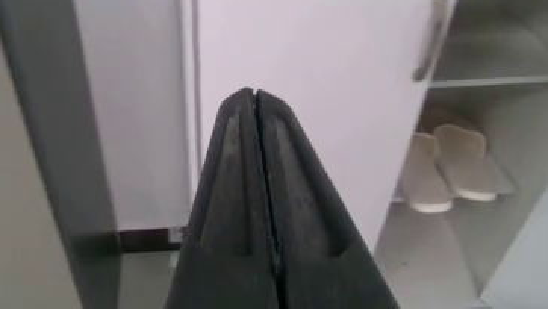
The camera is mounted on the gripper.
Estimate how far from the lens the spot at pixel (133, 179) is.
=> 95.0 cm
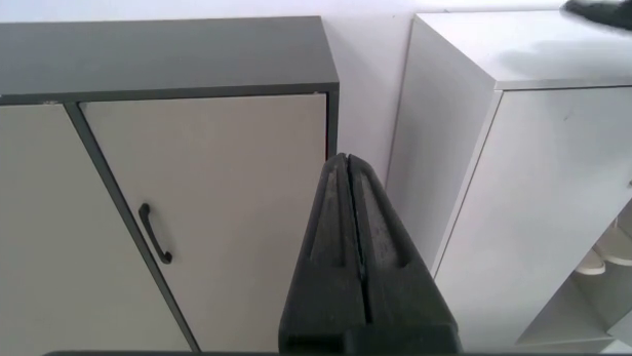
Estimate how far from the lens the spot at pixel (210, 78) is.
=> 33.8 cm
